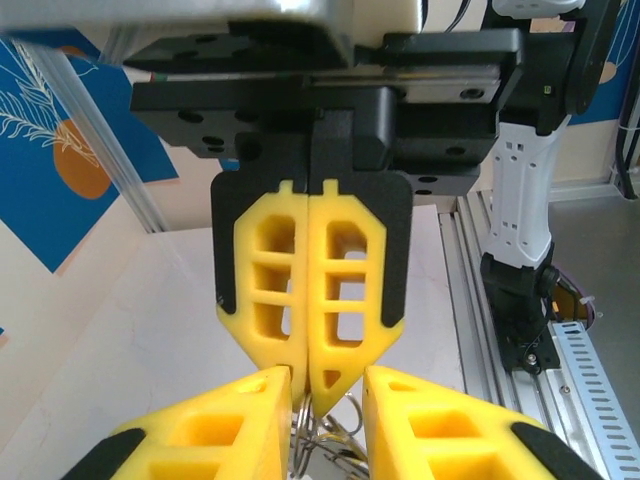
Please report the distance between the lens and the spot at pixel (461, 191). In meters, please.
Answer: 0.142
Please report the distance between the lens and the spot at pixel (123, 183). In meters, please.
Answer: 0.899
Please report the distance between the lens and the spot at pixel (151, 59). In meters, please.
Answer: 0.073
